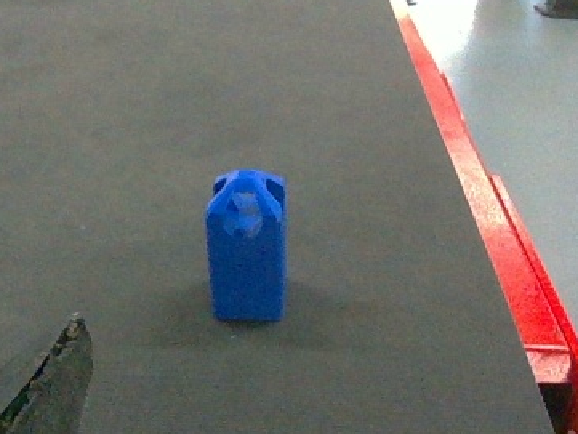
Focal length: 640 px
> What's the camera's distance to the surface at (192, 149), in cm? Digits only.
63.1
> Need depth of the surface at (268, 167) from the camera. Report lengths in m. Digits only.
0.601
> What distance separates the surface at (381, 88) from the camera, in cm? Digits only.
77.7
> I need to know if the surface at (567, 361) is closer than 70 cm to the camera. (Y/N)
Y
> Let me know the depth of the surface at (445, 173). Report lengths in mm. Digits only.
591
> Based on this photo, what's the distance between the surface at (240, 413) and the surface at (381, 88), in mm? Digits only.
520
